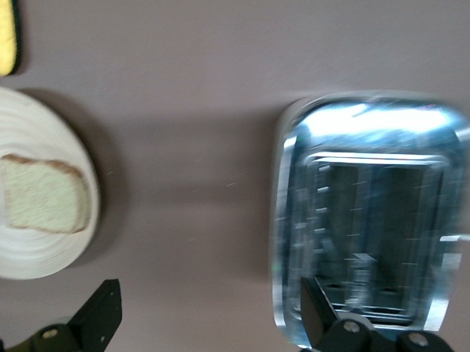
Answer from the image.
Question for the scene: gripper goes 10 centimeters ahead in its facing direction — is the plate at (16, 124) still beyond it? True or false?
true
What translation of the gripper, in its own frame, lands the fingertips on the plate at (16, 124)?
30.7 centimeters to the left, 9.7 centimeters up and 30.4 centimeters forward
